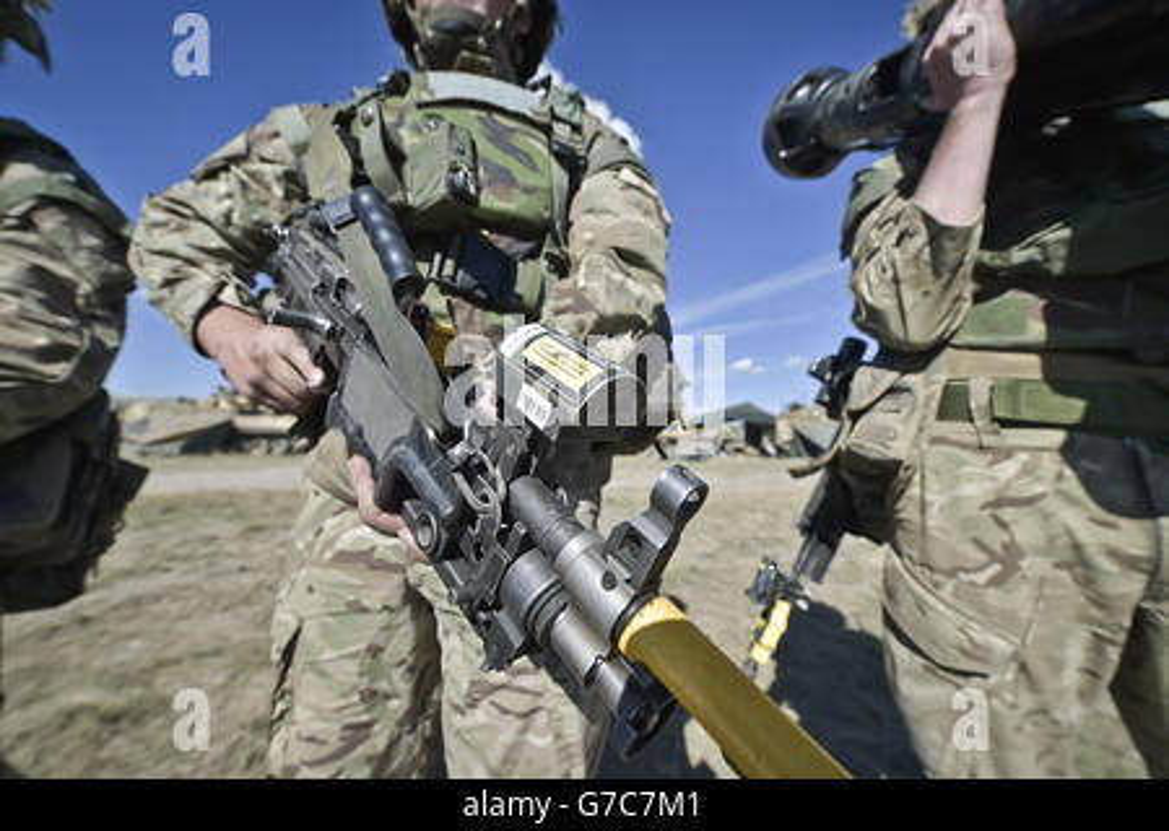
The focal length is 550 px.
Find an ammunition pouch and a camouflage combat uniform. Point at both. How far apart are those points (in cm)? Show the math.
Ammunition pouch: at (487, 276), depth ≈ 85.4 cm
Camouflage combat uniform: at (351, 572), depth ≈ 84.5 cm
Offset in the image plane ≈ 49.8 cm
Depth offset = 85.4 − 84.5 = 0.9 cm
Distance = √(offset in the image plane² + depth offset²) = √(49.8² + 0.9²) = 49.8 cm
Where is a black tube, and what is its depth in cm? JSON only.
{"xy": [388, 245], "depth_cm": 64.3}
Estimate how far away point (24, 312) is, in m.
0.936
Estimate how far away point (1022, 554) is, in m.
0.813
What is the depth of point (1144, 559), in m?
0.748
